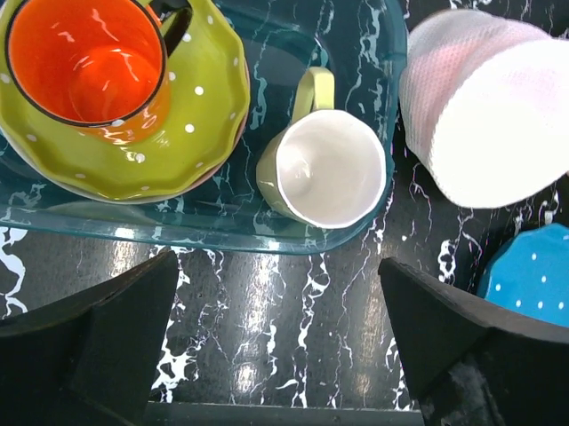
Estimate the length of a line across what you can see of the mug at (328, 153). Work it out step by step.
Physical size ≈ 8.3 cm
Opposite edges: (283, 130), (385, 183)
Apparent size = sqrt((385 - 283)^2 + (183 - 130)^2) = 115 px
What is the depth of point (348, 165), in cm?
27.5
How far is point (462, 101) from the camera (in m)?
0.29
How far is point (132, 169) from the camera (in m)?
0.30
